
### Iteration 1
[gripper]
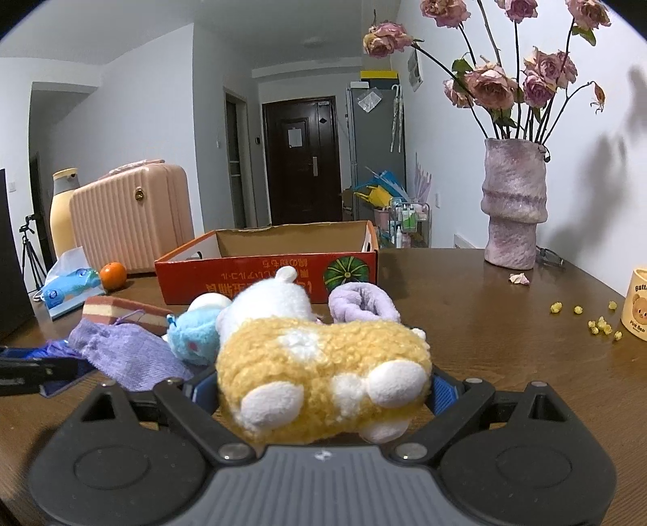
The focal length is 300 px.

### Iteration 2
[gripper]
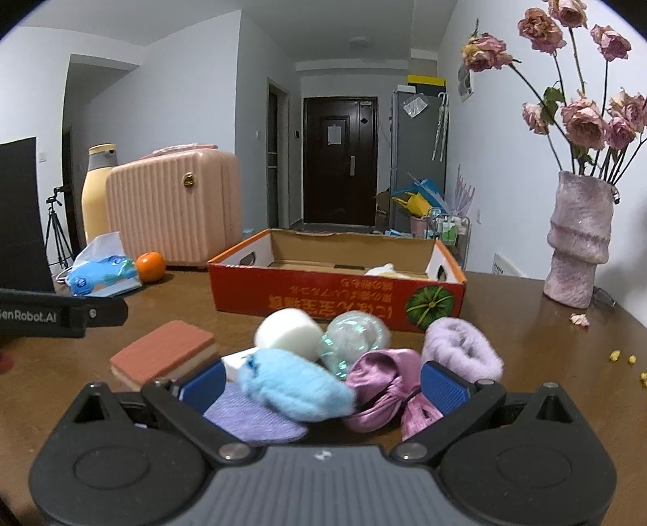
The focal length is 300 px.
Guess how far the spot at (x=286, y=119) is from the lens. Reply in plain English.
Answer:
It's 3.75 meters away.
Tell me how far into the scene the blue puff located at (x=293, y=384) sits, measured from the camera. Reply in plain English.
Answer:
About 0.20 meters from the camera.
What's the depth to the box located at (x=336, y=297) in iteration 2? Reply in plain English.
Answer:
It's about 0.37 meters away.
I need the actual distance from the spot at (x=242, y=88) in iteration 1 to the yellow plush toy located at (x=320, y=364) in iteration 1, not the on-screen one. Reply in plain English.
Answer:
It's about 4.65 meters.
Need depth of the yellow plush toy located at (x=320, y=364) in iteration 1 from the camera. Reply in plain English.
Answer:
The camera is 0.11 meters from the yellow plush toy located at (x=320, y=364) in iteration 1.
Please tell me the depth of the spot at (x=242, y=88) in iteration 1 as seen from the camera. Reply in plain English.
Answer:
Depth: 3.49 meters.
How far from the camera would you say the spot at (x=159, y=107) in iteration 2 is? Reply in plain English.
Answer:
The spot at (x=159, y=107) in iteration 2 sits about 2.45 meters away.
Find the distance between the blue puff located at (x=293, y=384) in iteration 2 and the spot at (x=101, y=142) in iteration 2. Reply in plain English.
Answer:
Approximately 4.26 meters.
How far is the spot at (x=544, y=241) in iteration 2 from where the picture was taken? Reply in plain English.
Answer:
Estimated at 0.88 meters.
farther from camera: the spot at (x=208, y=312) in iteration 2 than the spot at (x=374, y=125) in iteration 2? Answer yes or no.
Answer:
no
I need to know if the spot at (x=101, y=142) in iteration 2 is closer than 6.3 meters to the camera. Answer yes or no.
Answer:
yes
